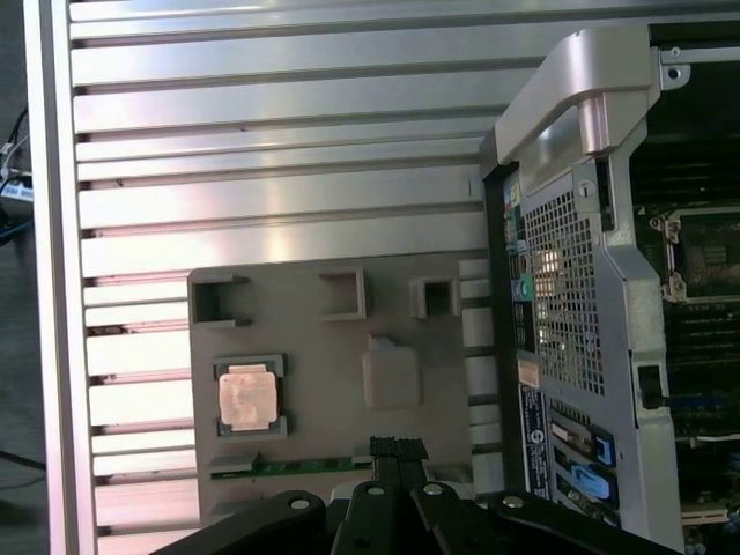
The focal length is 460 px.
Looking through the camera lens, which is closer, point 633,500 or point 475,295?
point 633,500

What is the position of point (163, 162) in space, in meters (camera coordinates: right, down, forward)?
(-0.170, -0.099, 0.374)

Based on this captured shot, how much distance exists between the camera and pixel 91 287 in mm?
368

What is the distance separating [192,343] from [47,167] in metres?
0.189

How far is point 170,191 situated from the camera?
37.2 cm

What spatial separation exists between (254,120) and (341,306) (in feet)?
0.557

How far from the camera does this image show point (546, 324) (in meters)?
0.298

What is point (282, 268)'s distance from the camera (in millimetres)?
366

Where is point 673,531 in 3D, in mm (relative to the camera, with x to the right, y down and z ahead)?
(135, 110, 201)

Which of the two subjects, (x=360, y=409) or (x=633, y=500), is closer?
(x=633, y=500)

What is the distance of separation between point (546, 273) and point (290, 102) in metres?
0.245

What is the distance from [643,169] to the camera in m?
0.362

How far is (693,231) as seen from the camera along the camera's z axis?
359 millimetres

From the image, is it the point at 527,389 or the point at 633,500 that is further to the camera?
the point at 527,389

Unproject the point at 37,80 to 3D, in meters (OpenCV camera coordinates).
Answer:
(-0.274, -0.167, 0.373)

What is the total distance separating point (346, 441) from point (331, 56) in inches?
12.43

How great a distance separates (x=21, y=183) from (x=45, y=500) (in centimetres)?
81.4

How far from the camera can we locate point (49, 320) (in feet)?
1.197

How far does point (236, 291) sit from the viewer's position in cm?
36.5

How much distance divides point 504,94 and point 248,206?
23.4 centimetres

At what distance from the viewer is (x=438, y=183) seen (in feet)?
1.240
